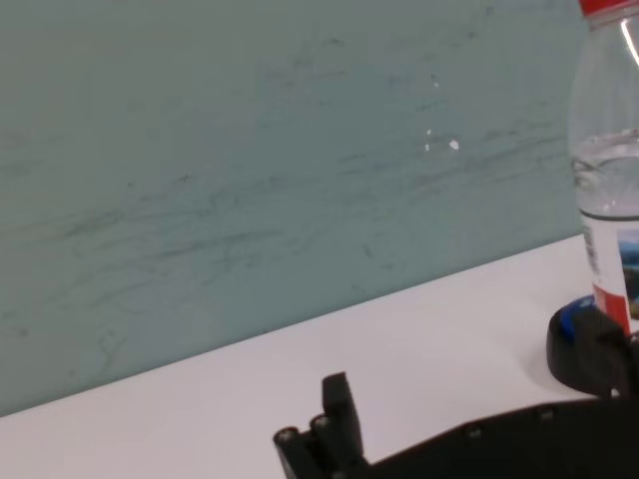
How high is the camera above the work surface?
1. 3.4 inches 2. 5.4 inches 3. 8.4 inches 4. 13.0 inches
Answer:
3. 8.4 inches
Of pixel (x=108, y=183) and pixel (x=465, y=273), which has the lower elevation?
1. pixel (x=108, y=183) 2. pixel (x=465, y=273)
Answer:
2. pixel (x=465, y=273)
